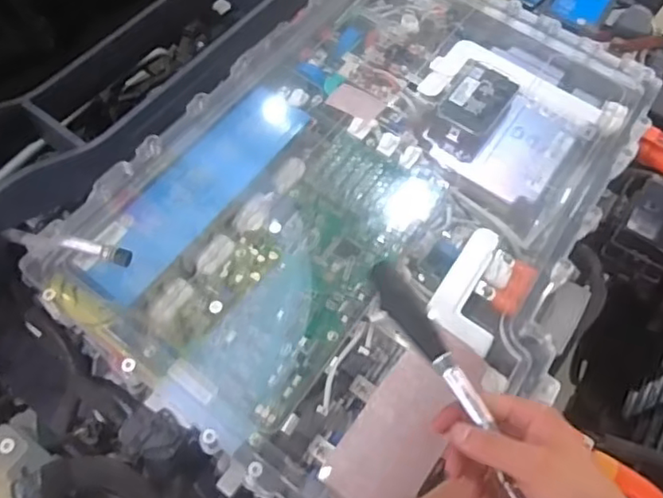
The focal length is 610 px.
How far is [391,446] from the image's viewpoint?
1.845 ft

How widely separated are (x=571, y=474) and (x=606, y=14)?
80.0cm

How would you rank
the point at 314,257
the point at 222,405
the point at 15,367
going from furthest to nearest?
the point at 15,367, the point at 314,257, the point at 222,405

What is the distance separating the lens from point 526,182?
2.441 ft

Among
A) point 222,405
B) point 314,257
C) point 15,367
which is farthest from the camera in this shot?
point 15,367

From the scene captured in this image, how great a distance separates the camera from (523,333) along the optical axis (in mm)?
616

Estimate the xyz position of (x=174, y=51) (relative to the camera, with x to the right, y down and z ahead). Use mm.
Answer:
(-223, -281, 833)

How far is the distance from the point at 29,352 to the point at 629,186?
0.722 m

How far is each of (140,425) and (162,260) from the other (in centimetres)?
15.9

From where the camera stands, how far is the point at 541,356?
1.978 ft

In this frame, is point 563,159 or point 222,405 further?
point 563,159

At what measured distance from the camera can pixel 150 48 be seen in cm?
76.0

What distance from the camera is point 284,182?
2.430 ft

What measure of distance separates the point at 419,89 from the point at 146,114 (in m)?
0.343

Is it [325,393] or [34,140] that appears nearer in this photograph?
[325,393]

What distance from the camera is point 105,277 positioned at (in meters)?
0.603

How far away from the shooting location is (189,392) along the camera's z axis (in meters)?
0.563

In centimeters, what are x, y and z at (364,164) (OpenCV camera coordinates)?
(3.7, -9.8, 69.3)

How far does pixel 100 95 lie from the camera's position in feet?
2.358

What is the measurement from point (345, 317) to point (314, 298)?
0.114 ft

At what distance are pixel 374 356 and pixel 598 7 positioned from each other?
66.6cm

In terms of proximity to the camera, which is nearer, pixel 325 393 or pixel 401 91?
pixel 325 393

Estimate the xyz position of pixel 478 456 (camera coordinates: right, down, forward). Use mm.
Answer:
(93, 130, 414)
